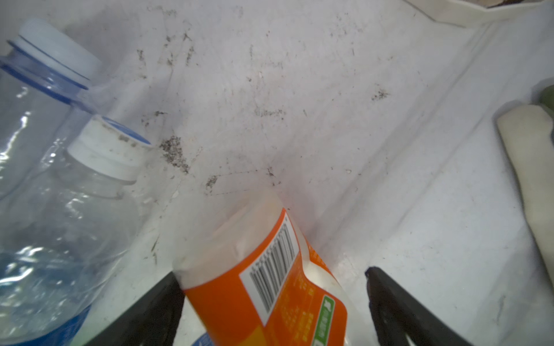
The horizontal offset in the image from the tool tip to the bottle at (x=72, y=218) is 96 millimetres left.
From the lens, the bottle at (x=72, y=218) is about 94 millimetres away.
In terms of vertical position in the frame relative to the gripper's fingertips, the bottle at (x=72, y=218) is further up.
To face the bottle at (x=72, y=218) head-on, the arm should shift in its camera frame up.
